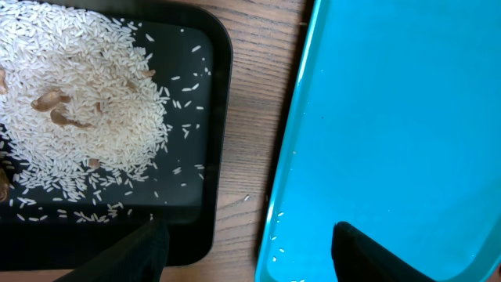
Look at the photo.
(1) From the fingertips, how far forward (along the gripper axis) is the black tray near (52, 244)? Reply in plain English.
Solution: About 7.4 centimeters along the axis.
(2) To get the black tray straight ahead of the gripper, up or down in its camera view? Reply in plain English.
Solution: Down.
